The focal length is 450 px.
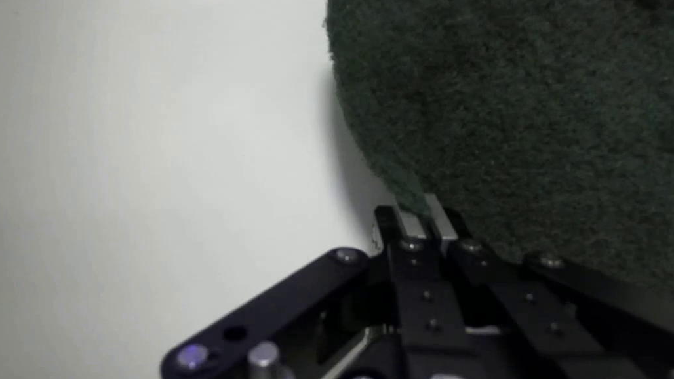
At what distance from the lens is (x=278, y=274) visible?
19.3cm

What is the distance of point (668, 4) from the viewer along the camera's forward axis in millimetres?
155

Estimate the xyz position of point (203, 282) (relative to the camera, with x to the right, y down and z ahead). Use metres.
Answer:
(-0.059, 0.041, 0.197)

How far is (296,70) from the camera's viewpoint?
170 millimetres

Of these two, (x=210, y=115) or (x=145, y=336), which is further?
(x=145, y=336)

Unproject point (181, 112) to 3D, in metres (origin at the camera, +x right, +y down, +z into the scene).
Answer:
(-0.063, -0.031, 0.178)

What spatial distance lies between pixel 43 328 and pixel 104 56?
0.138 metres

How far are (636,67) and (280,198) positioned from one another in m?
0.136

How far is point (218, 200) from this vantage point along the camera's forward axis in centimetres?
18.5

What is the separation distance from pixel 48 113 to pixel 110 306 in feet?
0.303

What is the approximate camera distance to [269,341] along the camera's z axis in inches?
3.59

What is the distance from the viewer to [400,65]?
16.5 centimetres

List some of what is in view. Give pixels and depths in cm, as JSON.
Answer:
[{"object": "thin dark grey-green cloth", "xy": [527, 90], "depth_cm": 16.4}, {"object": "white counter", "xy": [128, 142], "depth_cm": 18.4}]

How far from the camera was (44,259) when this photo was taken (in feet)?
0.669

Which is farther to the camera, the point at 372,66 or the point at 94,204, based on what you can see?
the point at 94,204

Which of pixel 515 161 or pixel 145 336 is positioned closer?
pixel 515 161

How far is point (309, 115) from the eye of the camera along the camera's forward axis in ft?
0.569

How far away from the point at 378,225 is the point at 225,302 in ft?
0.295
